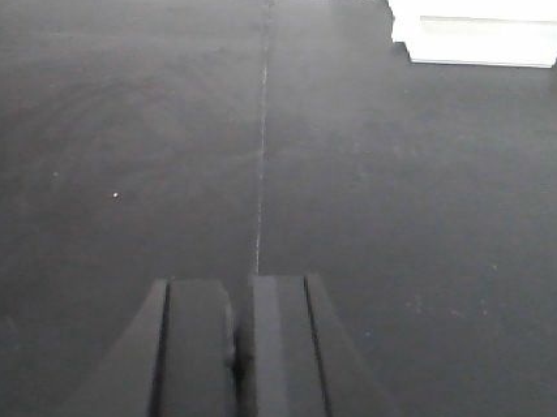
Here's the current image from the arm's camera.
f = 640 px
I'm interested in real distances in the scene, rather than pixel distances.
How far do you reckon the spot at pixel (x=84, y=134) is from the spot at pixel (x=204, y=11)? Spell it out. Twelve inches.
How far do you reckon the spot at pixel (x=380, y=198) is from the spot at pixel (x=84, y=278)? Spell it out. Eight inches.
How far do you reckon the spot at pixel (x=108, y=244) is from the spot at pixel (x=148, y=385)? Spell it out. Twelve inches.
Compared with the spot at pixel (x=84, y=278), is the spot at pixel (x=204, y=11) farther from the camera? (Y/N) Y.
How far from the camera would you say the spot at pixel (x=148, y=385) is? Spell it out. Three inches.
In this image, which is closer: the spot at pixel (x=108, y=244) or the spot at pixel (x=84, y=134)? The spot at pixel (x=108, y=244).
